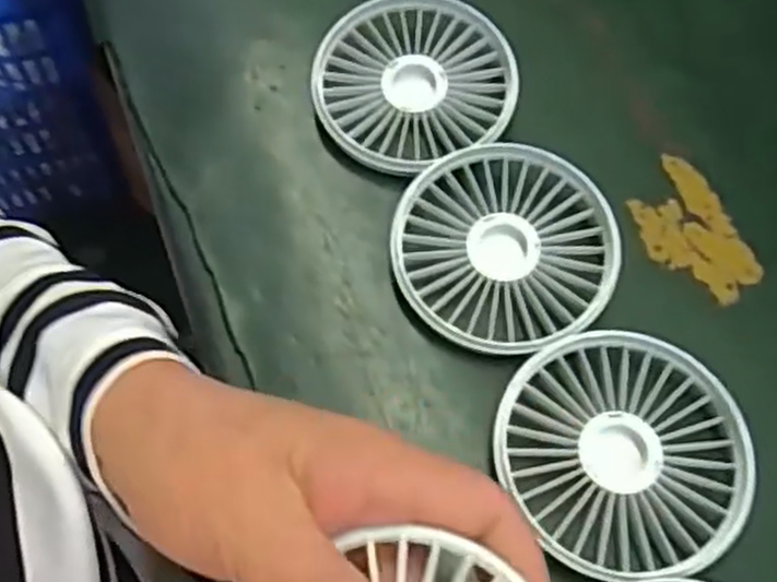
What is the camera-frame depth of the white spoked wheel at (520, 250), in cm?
34.3
